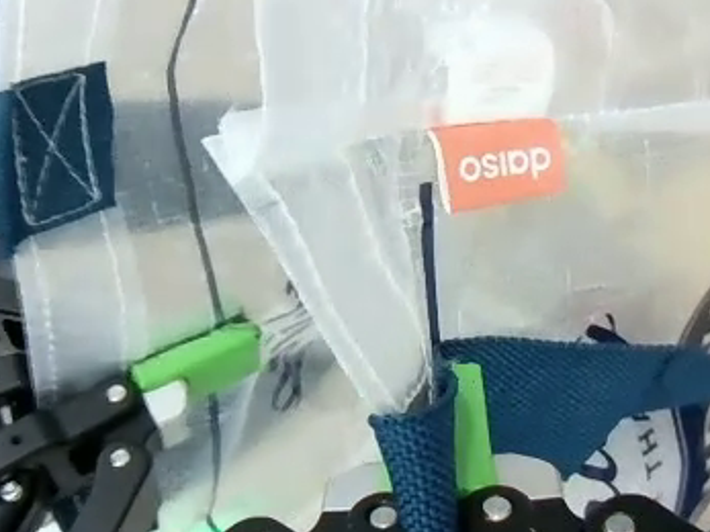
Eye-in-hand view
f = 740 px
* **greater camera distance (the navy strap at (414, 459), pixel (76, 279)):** Pixel (76, 279).
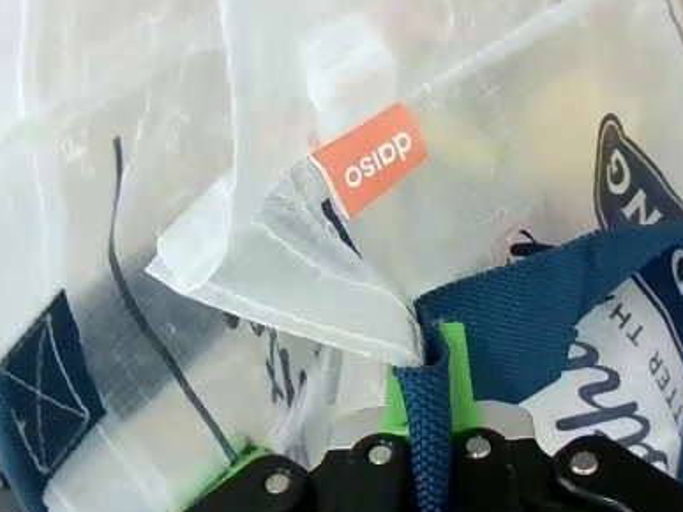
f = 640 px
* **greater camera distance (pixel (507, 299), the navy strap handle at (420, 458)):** Pixel (507, 299).
